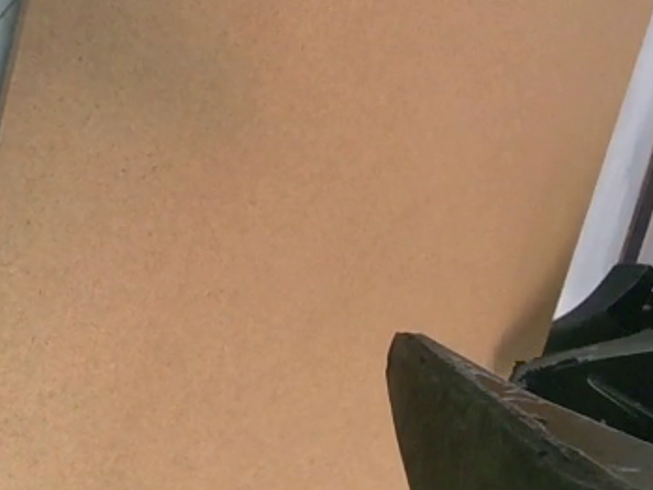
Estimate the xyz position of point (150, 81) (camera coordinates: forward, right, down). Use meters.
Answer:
(0.162, -0.036, -0.034)

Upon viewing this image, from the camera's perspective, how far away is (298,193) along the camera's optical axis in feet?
0.701

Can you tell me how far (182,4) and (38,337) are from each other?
7.4 centimetres

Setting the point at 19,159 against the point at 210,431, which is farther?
the point at 210,431

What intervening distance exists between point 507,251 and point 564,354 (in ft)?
0.186

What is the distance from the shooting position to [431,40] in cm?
24.7

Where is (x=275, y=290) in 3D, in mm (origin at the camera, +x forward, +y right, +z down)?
(219, -14, 12)

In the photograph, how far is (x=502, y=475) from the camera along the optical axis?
10.5 centimetres

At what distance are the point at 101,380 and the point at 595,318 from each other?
0.986ft

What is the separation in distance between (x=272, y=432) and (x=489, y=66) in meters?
0.142

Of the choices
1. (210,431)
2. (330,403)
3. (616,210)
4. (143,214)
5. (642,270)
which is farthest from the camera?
(616,210)

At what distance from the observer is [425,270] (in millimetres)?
290

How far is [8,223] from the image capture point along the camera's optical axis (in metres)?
0.141

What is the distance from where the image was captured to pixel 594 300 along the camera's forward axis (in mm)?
432

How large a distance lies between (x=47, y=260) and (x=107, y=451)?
55 millimetres

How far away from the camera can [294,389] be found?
24.1cm

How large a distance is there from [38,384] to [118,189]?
0.144ft

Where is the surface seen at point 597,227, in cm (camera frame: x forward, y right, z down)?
(61.5, 18.5, -1.2)

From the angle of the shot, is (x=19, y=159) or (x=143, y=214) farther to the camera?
(x=143, y=214)

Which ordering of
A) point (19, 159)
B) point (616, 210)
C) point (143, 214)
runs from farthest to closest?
point (616, 210), point (143, 214), point (19, 159)

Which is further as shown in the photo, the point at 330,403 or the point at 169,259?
the point at 330,403

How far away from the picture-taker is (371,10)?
0.218m

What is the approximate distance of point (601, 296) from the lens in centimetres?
43.1
